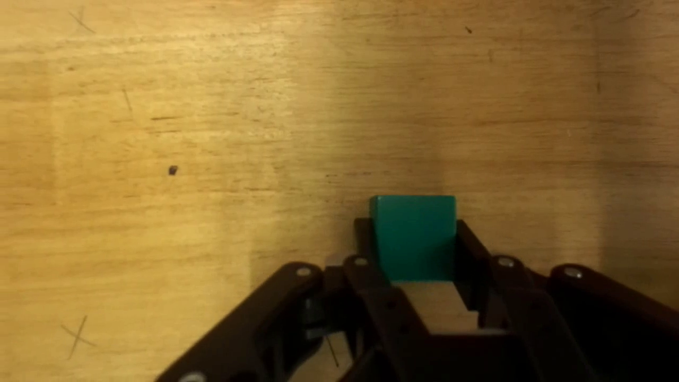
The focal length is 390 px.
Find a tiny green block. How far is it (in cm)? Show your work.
Position in the image: (414, 219)
Edges: (413, 196), (413, 280)
Apparent size = 280 - 196 = 84 px
True size ≈ 3.3 cm
Distance from the camera = focal length · true size / apparent size = 390 · 3.3 / 84 = 15.3 cm
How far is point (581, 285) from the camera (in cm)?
11.4
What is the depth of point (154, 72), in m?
0.177
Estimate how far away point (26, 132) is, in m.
0.175
